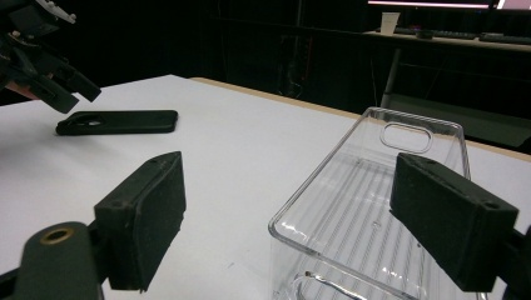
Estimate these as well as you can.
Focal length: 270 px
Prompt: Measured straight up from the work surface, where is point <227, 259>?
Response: roughly 0.0 cm

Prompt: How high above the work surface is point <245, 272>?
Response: roughly 0.0 cm

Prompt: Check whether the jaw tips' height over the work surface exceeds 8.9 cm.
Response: yes

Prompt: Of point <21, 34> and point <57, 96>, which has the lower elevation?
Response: point <57, 96>

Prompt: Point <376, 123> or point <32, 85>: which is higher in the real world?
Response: point <32, 85>

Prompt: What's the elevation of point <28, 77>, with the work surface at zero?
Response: roughly 10.1 cm

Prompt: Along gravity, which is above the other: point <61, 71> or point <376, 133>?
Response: point <61, 71>

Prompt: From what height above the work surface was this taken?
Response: roughly 17.6 cm

